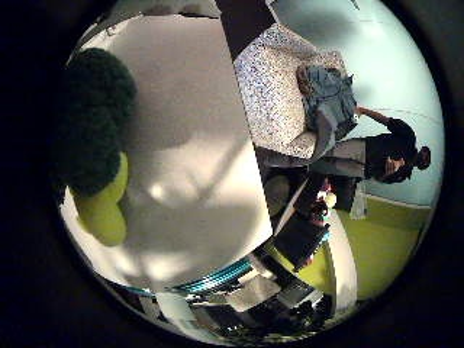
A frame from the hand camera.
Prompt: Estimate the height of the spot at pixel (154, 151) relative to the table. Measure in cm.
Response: 0.0 cm.

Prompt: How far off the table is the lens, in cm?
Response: 10.4 cm.

